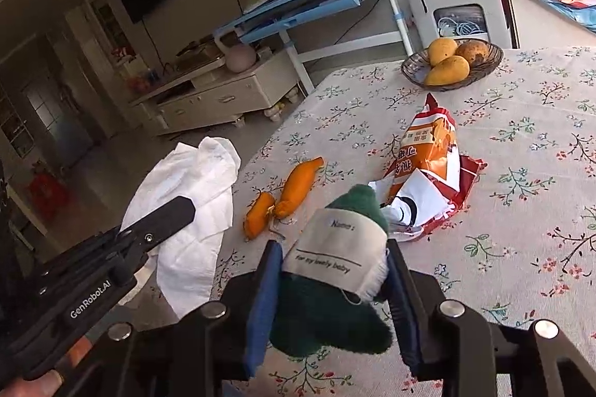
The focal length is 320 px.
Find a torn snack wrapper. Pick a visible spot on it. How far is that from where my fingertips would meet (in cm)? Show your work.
Where the fingertips would meet: pixel (333, 259), depth ≈ 12.9 cm
Torn snack wrapper: pixel (428, 182), depth ≈ 21.4 cm
Ahead = object depth - fingertip depth = 21.4 - 12.9 = 8.5 cm
Right of the fingertips ≈ 6.6 cm
Down from the fingertips ≈ -2.9 cm
Distance = sqrt(ahead^2 + right^2 + down^2) = sqrt(8.5^2 + 6.6^2 + (-2.9)^2) = 11.1 cm
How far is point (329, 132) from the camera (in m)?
0.418
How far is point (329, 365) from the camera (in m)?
0.177
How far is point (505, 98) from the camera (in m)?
0.324
